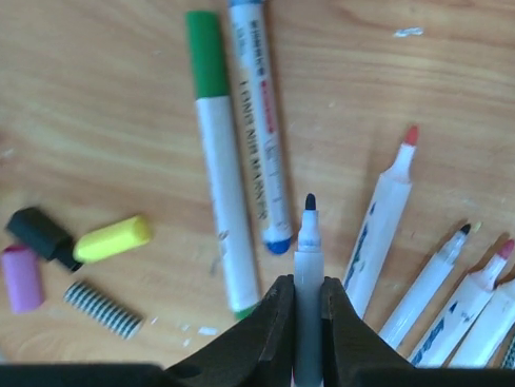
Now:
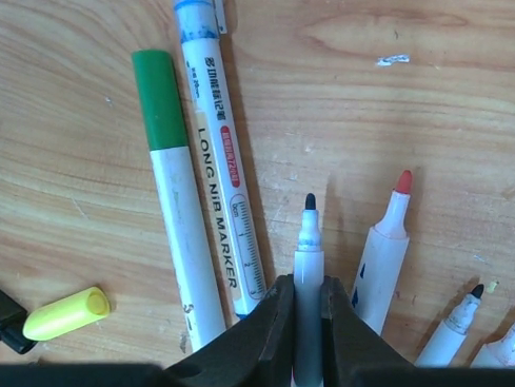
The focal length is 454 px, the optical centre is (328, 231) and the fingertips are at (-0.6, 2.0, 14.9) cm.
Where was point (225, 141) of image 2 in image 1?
[264, 93]
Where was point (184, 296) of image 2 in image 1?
[218, 226]
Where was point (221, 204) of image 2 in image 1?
[257, 147]
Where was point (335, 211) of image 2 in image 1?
[352, 158]
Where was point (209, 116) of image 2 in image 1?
[250, 71]
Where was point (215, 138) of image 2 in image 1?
[255, 91]
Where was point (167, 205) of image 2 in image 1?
[208, 147]
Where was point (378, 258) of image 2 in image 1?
[386, 199]
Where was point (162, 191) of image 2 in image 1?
[204, 135]
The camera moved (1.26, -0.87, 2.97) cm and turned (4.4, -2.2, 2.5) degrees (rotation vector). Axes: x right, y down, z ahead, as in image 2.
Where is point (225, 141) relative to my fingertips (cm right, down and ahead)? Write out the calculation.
Same point in image 1: (264, 93)
Lens distortion: small
Without the rotation = (264, 93) rotated by (-4.4, 2.2, -2.5) degrees = (278, 133)
Disparity in x = 278 - 225 = 53 px
Pixels from centre = 278 - 328 = -50 px
Depth = (focal length · move right - pixels from centre · move ahead) / disparity = (454 · 1.26 - (-50) · 2.97) / 53 = (572.04 - (-148.5)) / 53 = 720.54 / 53 = 13.6 cm
Right of the camera = (x - centre x) · depth / focal length = (225 - 328) · 13.6 / 454 = -3.1 cm
Down from the camera = (y - centre y) · depth / focal length = (141 - 231) · 13.6 / 454 = -2.7 cm
Offset = (right, down, depth) - fingertips = (-3.1, -2.7, 13.6) - (-0.6, 2.0, 14.9) = (-2.5, -4.7, -1.3) cm
Would the fingertips close on that exact spot? no
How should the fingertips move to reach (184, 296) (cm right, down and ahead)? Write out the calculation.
Same point in image 1: (218, 226)
Lens distortion: small
Without the rotation = (218, 226) rotated by (-4.4, 2.2, -2.5) degrees = (237, 265)
Disparity in x = 237 - 184 = 53 px
Pixels from centre = 237 - 328 = -91 px
Depth = (focal length · move right - pixels from centre · move ahead) / disparity = (454 · 1.26 - (-91) · 2.97) / 53 = (572.04 - (-270.27)) / 53 = 842.31 / 53 = 15.9 cm
Right of the camera = (x - centre x) · depth / focal length = (184 - 328) · 15.9 / 454 = -5.0 cm
Down from the camera = (y - centre y) · depth / focal length = (296 - 231) · 15.9 / 454 = 2.3 cm
Offset = (right, down, depth) - fingertips = (-5.0, 2.3, 15.9) - (-0.6, 2.0, 14.9) = (-4.4, 0.3, 1.0) cm
Would the fingertips close on that exact spot? maybe
